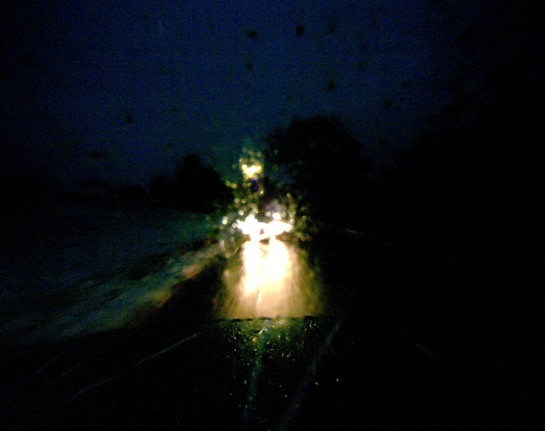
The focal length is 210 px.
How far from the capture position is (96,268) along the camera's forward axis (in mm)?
6569

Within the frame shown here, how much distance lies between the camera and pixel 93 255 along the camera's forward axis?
26.7 feet

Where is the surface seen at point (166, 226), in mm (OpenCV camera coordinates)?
(-9907, 966, 19921)

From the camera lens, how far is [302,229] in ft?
55.0

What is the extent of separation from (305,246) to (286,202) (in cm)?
6447

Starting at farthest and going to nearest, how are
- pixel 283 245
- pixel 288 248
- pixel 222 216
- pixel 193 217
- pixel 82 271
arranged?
pixel 222 216, pixel 193 217, pixel 283 245, pixel 288 248, pixel 82 271

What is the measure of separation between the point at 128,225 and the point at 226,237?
36.6 feet

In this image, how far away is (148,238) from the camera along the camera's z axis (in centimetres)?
1290

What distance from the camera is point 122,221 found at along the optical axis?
68.1 feet

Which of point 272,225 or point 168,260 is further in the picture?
point 272,225

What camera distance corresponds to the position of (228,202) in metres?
77.4

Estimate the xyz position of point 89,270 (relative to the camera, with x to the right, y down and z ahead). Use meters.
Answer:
(-5.50, 1.63, 6.41)

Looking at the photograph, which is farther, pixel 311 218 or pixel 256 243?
pixel 311 218

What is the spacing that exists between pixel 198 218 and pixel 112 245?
909 inches

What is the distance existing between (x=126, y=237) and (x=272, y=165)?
1046 inches

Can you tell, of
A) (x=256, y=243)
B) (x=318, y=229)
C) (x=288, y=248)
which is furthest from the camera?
(x=318, y=229)

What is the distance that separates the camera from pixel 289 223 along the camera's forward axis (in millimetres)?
23625

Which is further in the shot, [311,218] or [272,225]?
[311,218]

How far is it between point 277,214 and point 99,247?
8463mm

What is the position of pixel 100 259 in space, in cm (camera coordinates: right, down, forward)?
(-613, 156, 760)

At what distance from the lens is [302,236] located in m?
12.7

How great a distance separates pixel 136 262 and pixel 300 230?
433 inches

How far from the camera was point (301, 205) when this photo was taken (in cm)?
4948
